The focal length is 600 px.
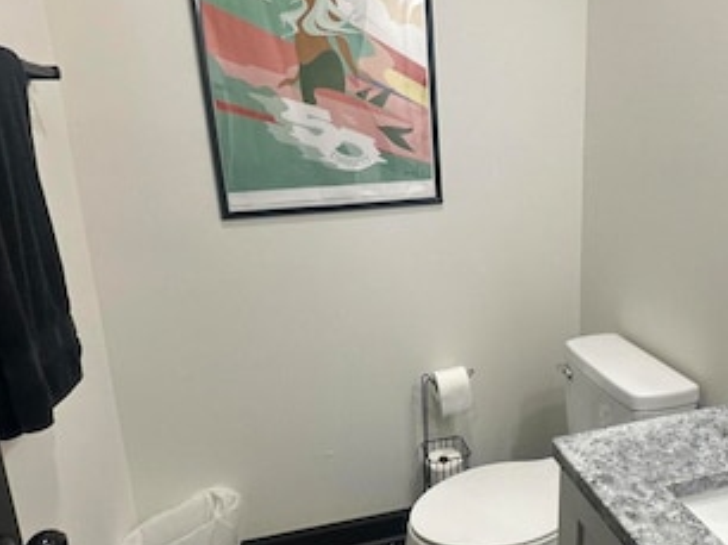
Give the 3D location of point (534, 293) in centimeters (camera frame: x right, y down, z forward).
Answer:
(61, 8, 206)

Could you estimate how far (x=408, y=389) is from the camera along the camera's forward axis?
81.7 inches

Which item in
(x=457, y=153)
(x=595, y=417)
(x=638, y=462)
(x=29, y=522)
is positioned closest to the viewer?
(x=638, y=462)

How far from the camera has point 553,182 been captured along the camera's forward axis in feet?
6.44

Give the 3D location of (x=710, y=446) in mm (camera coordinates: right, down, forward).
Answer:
(596, 300, 931)

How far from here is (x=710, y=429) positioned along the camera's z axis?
38.6 inches

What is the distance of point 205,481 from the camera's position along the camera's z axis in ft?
6.82

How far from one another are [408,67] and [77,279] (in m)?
1.05

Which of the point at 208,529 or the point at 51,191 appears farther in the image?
the point at 208,529

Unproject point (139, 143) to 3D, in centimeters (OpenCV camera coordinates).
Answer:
(-57, -35, 182)

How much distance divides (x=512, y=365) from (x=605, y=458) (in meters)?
1.18

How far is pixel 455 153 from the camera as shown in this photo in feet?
6.26

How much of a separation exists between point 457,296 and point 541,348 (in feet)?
1.28

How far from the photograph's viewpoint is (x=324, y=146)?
186 centimetres

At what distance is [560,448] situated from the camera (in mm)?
992

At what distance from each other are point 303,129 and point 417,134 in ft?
1.09

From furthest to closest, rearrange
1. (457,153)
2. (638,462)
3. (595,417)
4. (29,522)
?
(457,153) → (595,417) → (29,522) → (638,462)

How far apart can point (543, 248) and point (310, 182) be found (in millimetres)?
802

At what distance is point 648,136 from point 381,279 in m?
0.93

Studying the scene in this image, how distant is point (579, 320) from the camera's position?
2.09 m

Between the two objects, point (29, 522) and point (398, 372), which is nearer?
point (29, 522)

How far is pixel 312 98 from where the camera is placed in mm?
1826

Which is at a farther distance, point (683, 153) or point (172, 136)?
point (172, 136)
